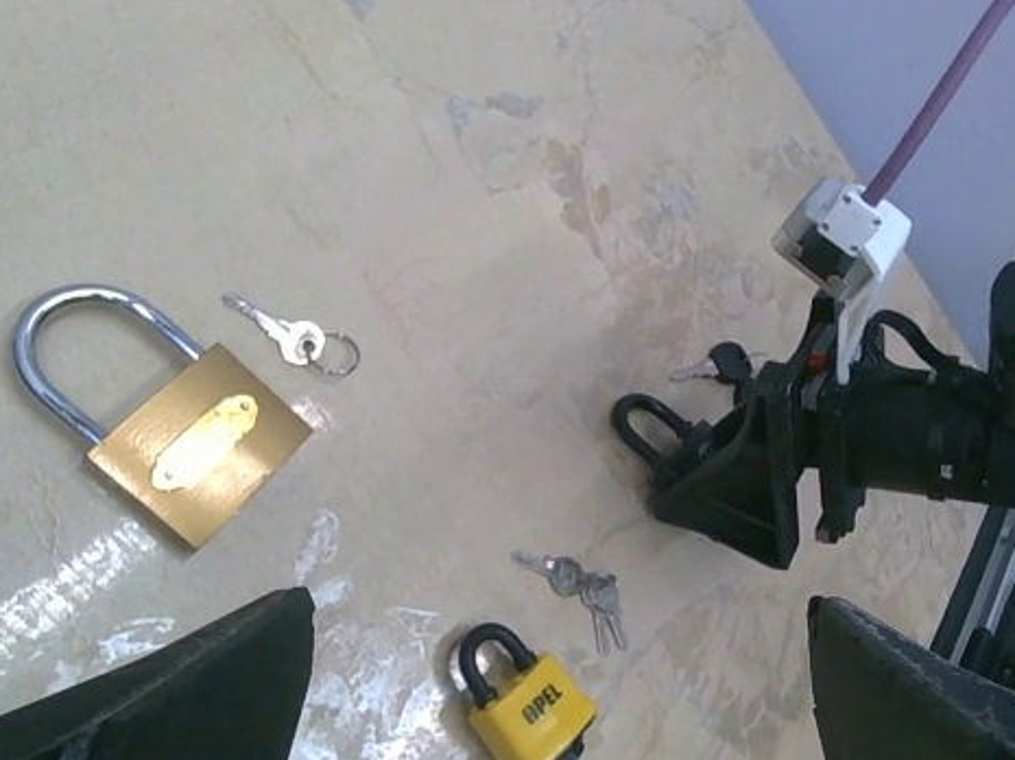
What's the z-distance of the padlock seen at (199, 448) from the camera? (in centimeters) About 31.3 cm.
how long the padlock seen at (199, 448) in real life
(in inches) About 4.0 in.
